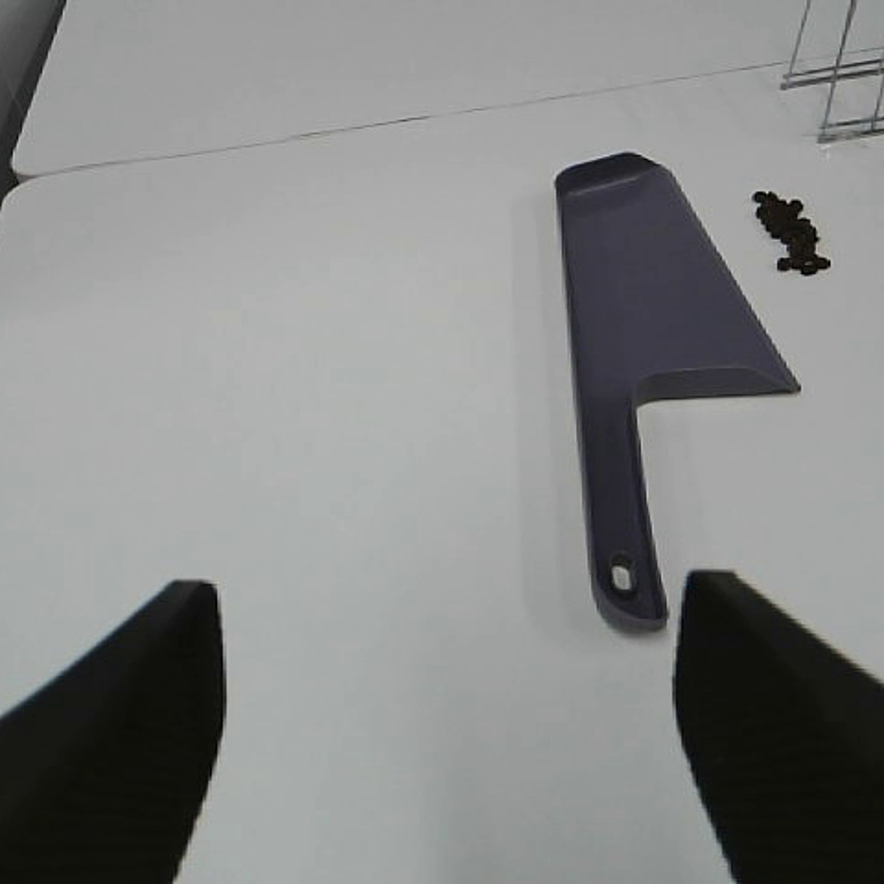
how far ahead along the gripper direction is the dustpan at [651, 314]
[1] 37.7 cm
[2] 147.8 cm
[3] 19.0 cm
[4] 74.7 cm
1
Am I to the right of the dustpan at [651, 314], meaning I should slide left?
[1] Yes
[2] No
2
